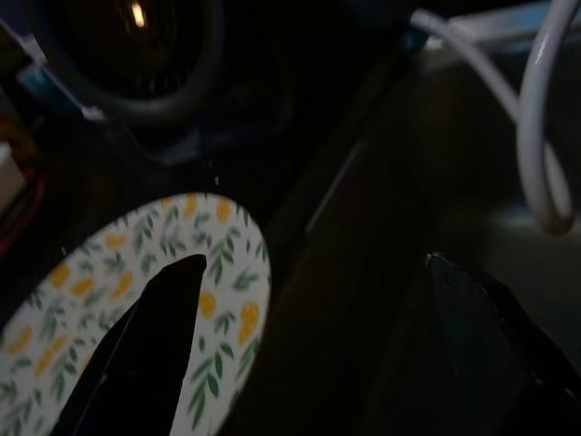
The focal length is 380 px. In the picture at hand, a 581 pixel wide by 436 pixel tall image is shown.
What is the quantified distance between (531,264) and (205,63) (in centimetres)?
33.2

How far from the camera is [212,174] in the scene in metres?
0.29

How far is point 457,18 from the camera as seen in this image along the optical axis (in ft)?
1.01

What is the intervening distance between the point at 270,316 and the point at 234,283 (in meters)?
0.03

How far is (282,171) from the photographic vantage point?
0.858ft

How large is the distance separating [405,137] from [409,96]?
0.111ft

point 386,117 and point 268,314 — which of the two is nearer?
point 268,314

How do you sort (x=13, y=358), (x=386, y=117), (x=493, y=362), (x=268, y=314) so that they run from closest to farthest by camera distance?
1. (x=493, y=362)
2. (x=268, y=314)
3. (x=13, y=358)
4. (x=386, y=117)

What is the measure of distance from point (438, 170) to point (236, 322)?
24.7 centimetres

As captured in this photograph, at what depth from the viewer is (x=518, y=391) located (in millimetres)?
67

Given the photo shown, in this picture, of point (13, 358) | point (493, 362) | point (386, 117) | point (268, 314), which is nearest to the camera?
point (493, 362)

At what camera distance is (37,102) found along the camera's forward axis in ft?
1.99

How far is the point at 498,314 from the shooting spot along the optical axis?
0.08m

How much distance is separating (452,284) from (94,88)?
10.67 inches

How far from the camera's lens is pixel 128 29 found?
246 mm

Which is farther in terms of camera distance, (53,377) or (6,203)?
(6,203)

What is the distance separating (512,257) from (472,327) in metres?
0.32

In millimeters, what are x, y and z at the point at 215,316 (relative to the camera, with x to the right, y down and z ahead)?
(-37, 49, 188)

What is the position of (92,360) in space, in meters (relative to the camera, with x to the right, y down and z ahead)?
(-0.036, 0.026, 0.069)

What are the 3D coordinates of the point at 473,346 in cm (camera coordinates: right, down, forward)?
(3.9, 2.8, 8.2)

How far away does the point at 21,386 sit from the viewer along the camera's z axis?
0.21 meters

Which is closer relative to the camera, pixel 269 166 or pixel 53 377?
pixel 53 377

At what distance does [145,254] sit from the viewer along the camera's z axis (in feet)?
0.82
